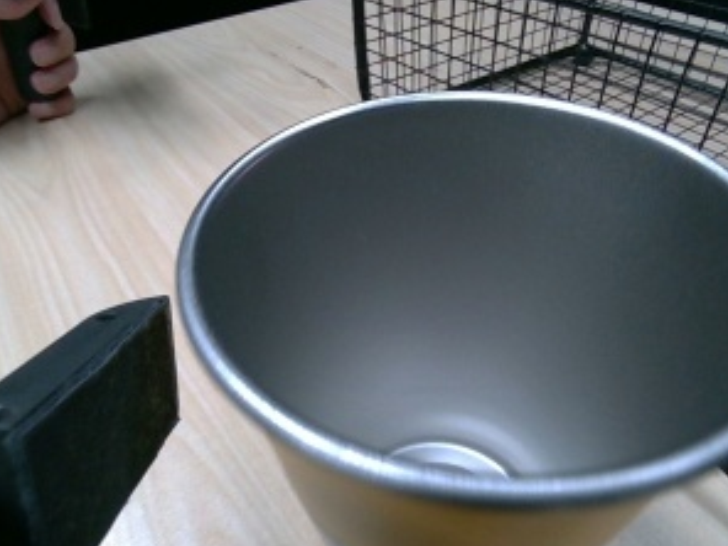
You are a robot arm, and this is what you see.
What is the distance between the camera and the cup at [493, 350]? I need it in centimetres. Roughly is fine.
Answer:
Approximately 13 cm.
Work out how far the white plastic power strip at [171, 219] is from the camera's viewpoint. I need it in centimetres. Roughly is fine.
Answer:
I don't see any white plastic power strip in this image.
